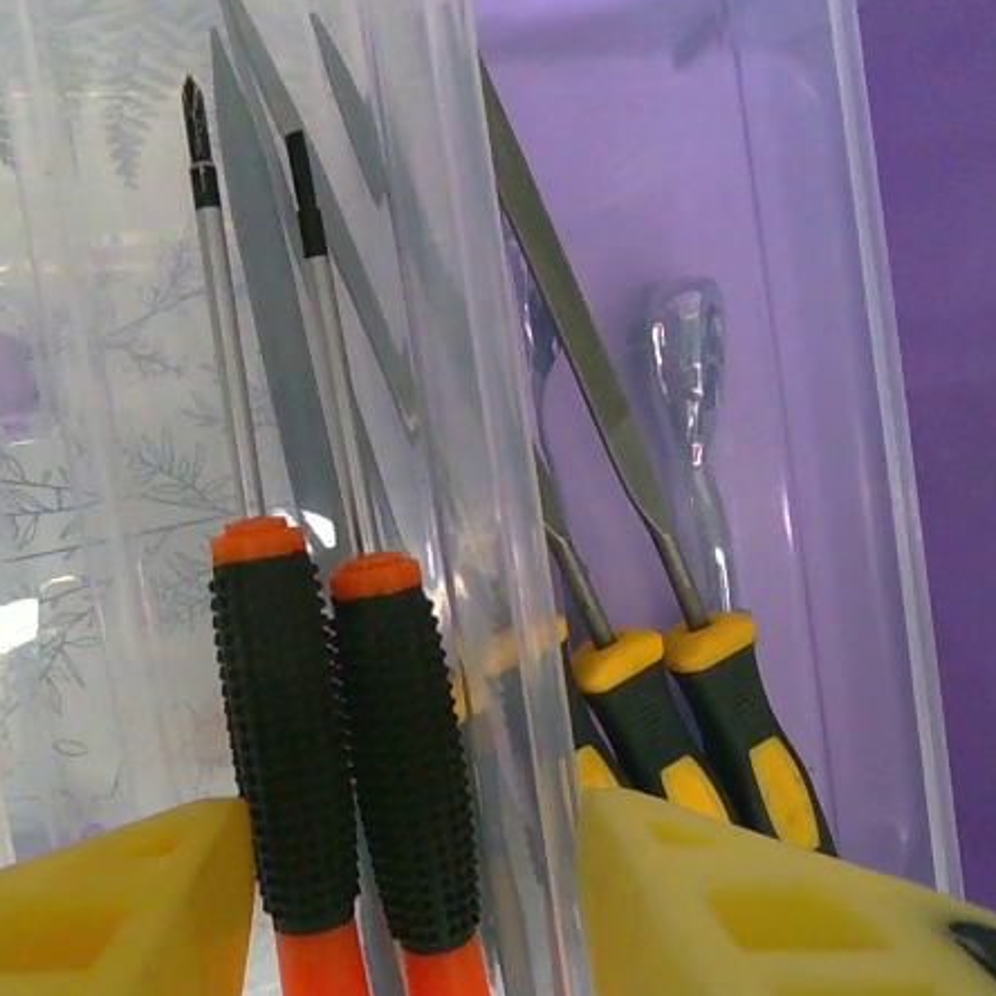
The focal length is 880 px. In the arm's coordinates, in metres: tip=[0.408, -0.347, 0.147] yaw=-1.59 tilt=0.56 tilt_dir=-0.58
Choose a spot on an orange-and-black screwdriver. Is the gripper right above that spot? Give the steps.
Orange-and-black screwdriver: at (270, 618)
Where the gripper would land: (406, 826)
Error right in the picture ≈ -0.014 m
Error up in the picture ≈ 0.024 m
Picture right, in the arm's axes = (cos(yaw), sin(yaw)) = (cos(-1.59), sin(-1.59)) = (-0.019, -1.000)
Picture up, in the arm's axes = (-sin(yaw), cos(yaw)) = (1.000, -0.019)
Move = error right · picture right + error up · picture up = -0.014 · (-0.019, -1.000) + 0.024 · (1.000, -0.019) = (0.024, 0.014) m
New position = tip + move = (0.408, -0.347) + (0.024, 0.014) = (0.432, -0.333) m
Length of the move = √(0.024² + 0.014²) = 0.028 m
Lined up (within 0.02 m)? 0.028 ≥ 0.02, so no
